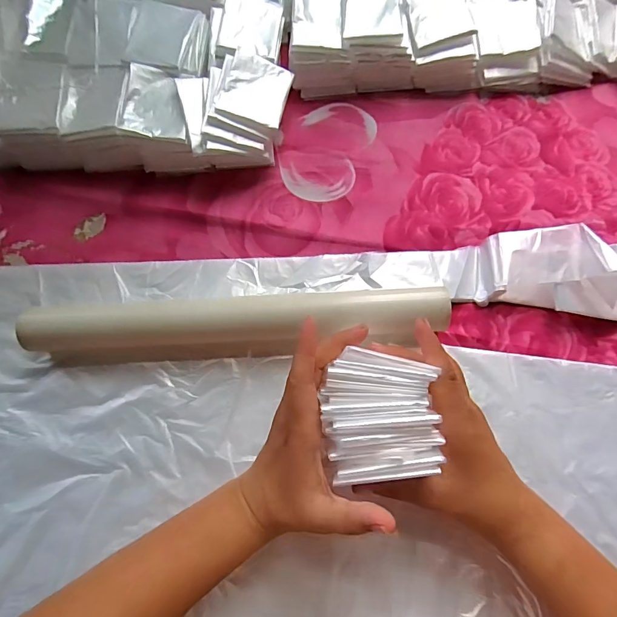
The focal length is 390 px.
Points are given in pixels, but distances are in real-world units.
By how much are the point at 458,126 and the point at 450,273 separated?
7.02 inches

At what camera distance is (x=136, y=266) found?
15.03 inches

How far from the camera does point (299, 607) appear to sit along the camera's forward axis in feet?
0.947

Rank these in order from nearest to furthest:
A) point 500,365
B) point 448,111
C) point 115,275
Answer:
point 500,365 → point 115,275 → point 448,111

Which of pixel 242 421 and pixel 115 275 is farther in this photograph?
pixel 115 275

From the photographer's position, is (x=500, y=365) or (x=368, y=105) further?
(x=368, y=105)

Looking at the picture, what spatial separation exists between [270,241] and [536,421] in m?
0.284

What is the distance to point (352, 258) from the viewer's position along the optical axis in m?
0.373

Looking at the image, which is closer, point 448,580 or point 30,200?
point 448,580

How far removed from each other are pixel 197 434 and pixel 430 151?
0.362 meters

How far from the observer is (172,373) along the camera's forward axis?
34.8 cm

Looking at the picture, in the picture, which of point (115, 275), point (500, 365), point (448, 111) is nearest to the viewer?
point (500, 365)

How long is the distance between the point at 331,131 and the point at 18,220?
0.339 metres

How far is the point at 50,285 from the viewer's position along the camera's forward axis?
37.5cm

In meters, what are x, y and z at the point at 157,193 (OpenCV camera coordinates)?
(-0.156, -0.119, 0.410)

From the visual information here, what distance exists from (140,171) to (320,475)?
0.352 m

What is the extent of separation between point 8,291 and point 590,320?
546 mm

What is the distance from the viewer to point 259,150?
392 millimetres

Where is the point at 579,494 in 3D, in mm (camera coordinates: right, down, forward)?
(207, 143, 302)

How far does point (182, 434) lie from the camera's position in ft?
1.084

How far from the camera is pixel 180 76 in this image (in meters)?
0.401

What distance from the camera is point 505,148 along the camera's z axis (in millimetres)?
415

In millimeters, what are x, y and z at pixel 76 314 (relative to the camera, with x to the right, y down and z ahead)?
(-204, 5, 347)
